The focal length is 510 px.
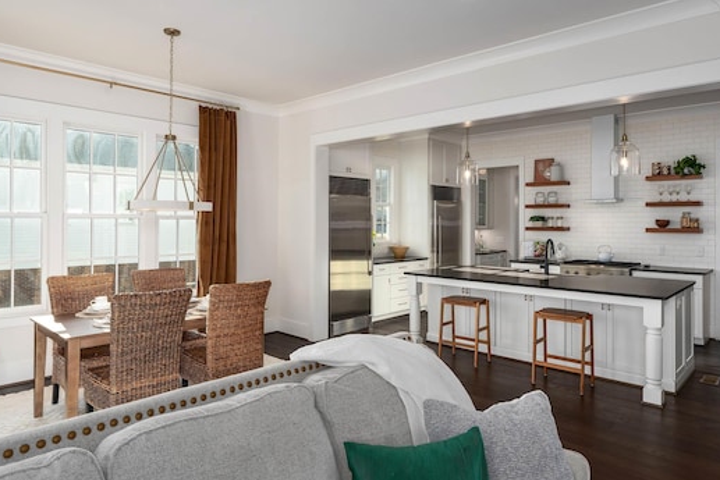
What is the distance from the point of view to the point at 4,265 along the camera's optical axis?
434cm

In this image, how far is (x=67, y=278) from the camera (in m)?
3.90

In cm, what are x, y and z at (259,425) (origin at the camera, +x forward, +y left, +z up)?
(122, 24, -45)

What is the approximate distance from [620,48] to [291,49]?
8.24ft

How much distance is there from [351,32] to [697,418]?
3.75m

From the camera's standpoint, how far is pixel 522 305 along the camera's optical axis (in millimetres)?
4995

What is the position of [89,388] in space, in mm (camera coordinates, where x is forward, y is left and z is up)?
(3145, 1683, -929)

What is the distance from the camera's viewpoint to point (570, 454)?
1.74 m

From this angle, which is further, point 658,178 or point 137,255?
point 658,178

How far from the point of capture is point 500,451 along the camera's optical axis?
1.40 meters

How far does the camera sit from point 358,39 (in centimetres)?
404

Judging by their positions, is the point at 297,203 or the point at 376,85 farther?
the point at 297,203

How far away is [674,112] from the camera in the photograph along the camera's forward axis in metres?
6.13

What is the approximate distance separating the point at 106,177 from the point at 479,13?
3.69 m

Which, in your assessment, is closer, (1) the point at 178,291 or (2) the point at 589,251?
(1) the point at 178,291

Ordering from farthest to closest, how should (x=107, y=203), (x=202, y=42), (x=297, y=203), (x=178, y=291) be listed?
1. (x=297, y=203)
2. (x=107, y=203)
3. (x=202, y=42)
4. (x=178, y=291)

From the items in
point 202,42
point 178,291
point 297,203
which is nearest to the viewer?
point 178,291

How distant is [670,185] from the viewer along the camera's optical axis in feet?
20.4

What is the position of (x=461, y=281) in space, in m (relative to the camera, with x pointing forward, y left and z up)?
(4.87, -0.97, -0.40)

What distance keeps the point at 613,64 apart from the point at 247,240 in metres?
4.12

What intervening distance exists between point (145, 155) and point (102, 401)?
116 inches

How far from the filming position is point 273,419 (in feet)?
4.12

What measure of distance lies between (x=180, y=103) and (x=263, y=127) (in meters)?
1.07
